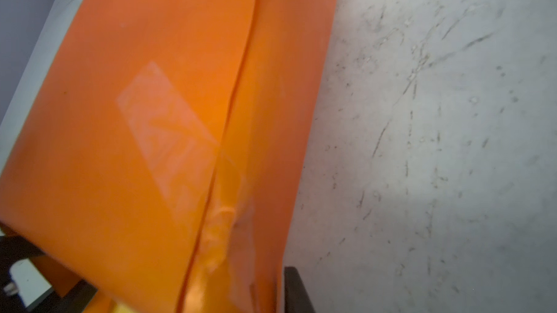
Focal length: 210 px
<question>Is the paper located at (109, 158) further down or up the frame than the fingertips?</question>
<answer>up</answer>
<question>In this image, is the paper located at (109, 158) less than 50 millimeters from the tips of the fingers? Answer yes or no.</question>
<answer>no</answer>
